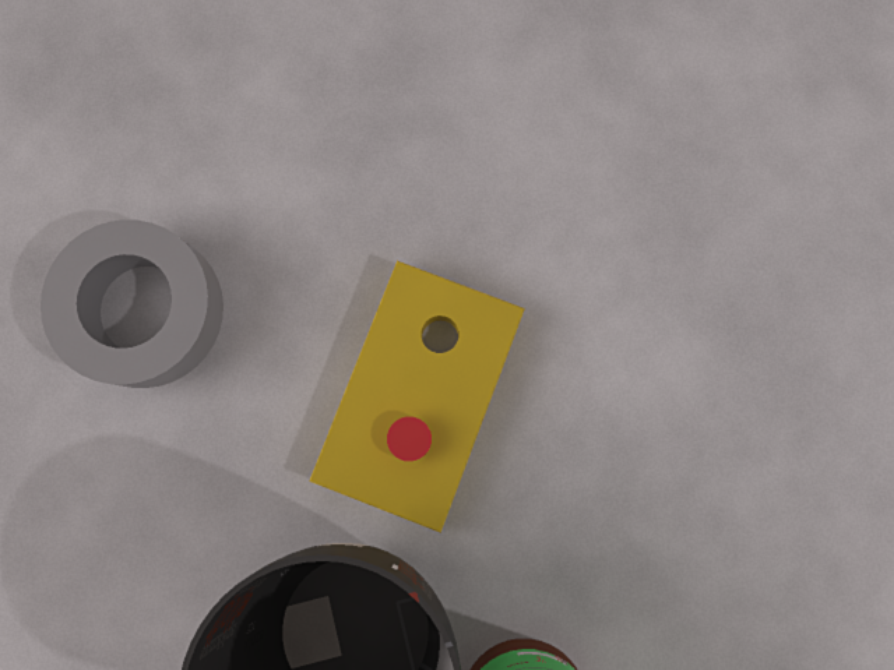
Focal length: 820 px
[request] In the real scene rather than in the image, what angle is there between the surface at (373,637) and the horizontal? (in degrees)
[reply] 0 degrees
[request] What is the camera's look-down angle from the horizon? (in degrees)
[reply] 83 degrees
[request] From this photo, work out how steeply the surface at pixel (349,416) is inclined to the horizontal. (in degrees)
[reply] 0 degrees
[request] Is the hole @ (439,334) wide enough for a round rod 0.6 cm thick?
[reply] yes
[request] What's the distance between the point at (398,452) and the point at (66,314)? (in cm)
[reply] 12.0 cm
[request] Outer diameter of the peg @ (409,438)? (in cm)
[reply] 1.5 cm
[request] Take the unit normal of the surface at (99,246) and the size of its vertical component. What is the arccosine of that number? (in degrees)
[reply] 0 degrees
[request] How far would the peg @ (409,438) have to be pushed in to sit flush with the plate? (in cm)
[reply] 0.6 cm
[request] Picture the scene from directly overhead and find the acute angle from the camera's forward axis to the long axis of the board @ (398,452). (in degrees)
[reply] 23 degrees
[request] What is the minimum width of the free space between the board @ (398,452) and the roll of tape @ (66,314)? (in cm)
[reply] 5.1 cm
